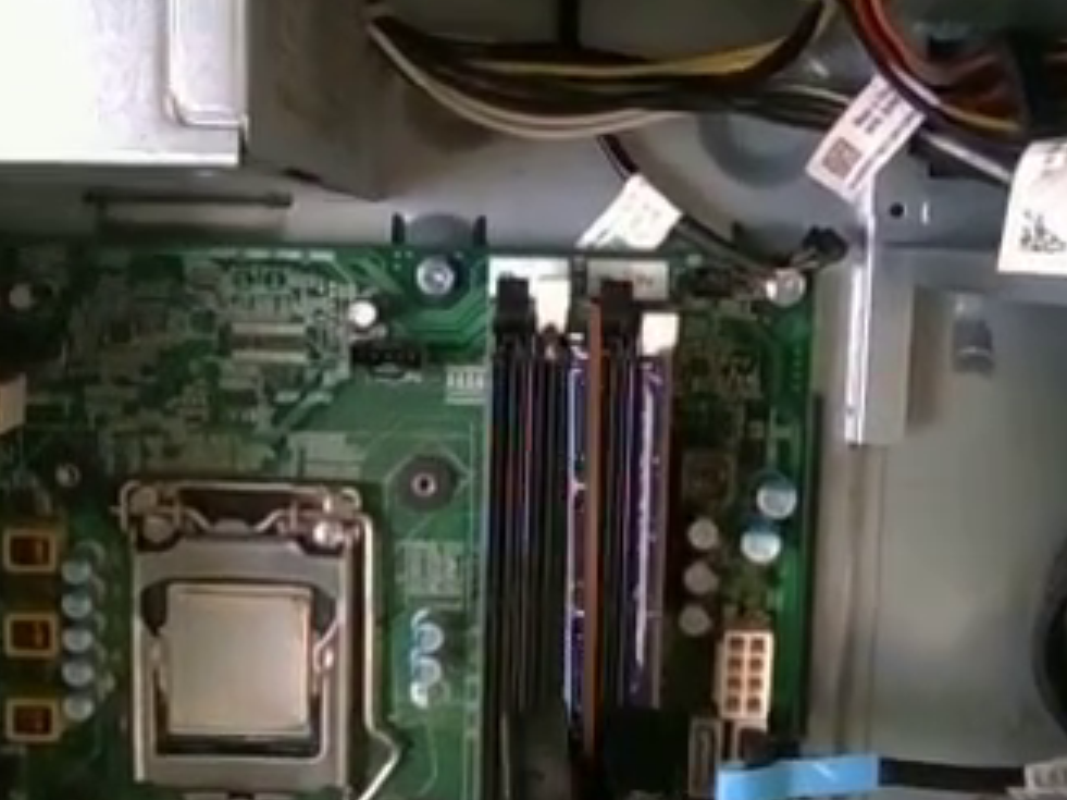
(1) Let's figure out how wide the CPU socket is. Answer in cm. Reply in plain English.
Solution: Somewhere near 4.9 centimetres.
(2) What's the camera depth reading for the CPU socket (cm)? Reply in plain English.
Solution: 26.9 centimetres.
